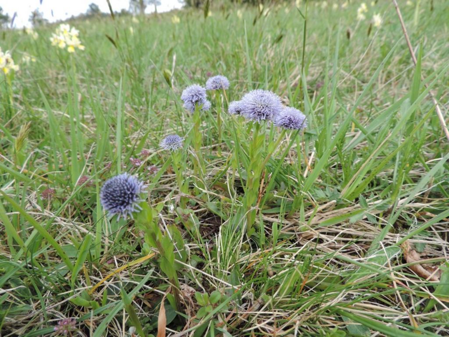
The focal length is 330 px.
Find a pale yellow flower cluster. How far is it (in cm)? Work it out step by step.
Position in the image: (67, 38)
Edges: (55, 32), (84, 48)
Size in the image = √((84 − 55)² + (48 − 32)²) = 33 px
Physical size ≈ 4.6 cm
Depth = focal length × physical size / size in the image = 330 × 4.6 / 33 = 46.0 cm
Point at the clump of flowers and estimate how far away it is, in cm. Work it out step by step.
Position in the image: (122, 195)
Edges: (106, 210), (138, 179)
Size in the image = √((138 − 106)² + (210 − 179)²) = 45 px
Physical size ≈ 1.8 cm
Depth = focal length × physical size / size in the image = 330 × 1.8 / 45 = 13.2 cm
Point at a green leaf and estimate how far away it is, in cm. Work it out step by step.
Position in the image: (81, 257)
Edges: (72, 285), (90, 234)
Size in the image = √((90 − 72)² + (285 − 234)²) = 54 px
Physical size ≈ 2.8 cm
Depth = focal length × physical size / size in the image = 330 × 2.8 / 54 = 17.1 cm
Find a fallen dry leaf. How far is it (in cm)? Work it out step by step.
Position in the image: (419, 267)
Edges: (401, 245), (438, 281)
Size in the image = √((438 − 401)² + (281 − 245)²) = 52 px
Physical size ≈ 2.9 cm
Depth = focal length × physical size / size in the image = 330 × 2.9 / 52 = 18.4 cm
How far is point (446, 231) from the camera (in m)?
0.202
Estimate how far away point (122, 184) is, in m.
0.138
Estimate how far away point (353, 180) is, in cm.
21.7
